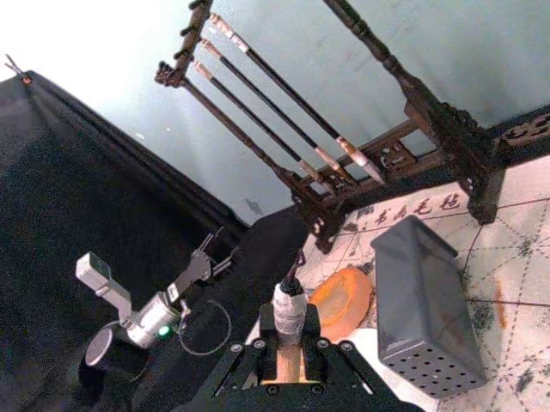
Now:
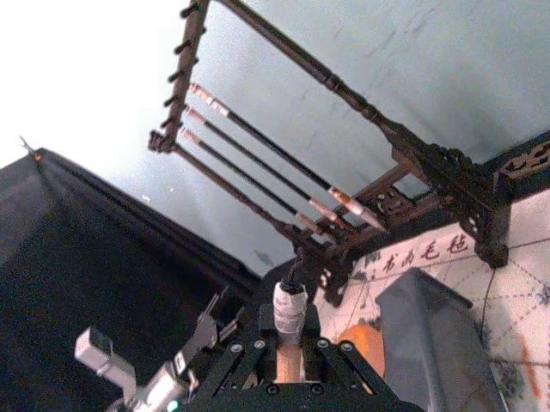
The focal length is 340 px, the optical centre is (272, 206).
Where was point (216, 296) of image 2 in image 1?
[211, 235]
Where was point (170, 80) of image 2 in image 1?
[191, 7]
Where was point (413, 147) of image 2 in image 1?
[427, 103]
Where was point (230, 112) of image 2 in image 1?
[249, 49]
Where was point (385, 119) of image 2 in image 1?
[404, 72]
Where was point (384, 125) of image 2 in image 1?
[402, 78]
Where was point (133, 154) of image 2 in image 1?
[131, 87]
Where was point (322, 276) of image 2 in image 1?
[316, 224]
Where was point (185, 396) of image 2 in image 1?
[176, 323]
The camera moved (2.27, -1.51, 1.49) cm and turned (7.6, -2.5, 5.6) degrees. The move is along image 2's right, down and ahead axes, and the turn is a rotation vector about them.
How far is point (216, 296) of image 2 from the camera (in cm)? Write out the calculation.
Same point in image 1: (211, 235)
Lens distortion: small
Without the rotation = (211, 235) rotated by (-7.6, 2.5, -5.6) degrees = (230, 286)
Disparity in x = 230 - 216 = 14 px
Pixels from centre = 230 - 272 = -42 px
Depth = (focal length × move right - pixels from centre × move ahead) / disparity = (340 × 2.27 - (-42) × 1.49) / 14 = (771.8 - (-62.58)) / 14 = 834.38 / 14 = 59.6 cm
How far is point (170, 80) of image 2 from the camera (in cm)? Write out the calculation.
Same point in image 1: (191, 7)
Lens distortion: small
Without the rotation = (191, 7) rotated by (-7.6, 2.5, -5.6) degrees = (196, 72)
Disparity in x = 196 - 170 = 26 px
Pixels from centre = 196 - 272 = -76 px
Depth = (focal length × move right - pixels from centre × move ahead) / disparity = (340 × 2.27 - (-76) × 1.49) / 26 = (771.8 - (-113.24)) / 26 = 885.04 / 26 = 34.0 cm
